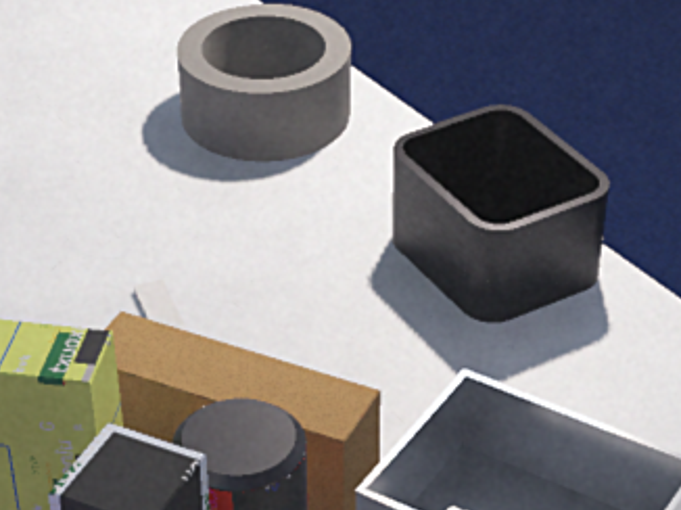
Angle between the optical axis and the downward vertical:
53 degrees
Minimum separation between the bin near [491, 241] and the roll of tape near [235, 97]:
9.1 cm
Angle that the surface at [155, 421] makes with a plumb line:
0 degrees
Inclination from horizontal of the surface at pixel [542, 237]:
90 degrees
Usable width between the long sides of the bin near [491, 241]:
7.7 cm
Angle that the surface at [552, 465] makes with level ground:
90 degrees
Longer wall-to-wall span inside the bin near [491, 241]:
9.5 cm
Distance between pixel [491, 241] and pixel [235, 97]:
21.2 cm
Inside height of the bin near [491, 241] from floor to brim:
5.6 cm
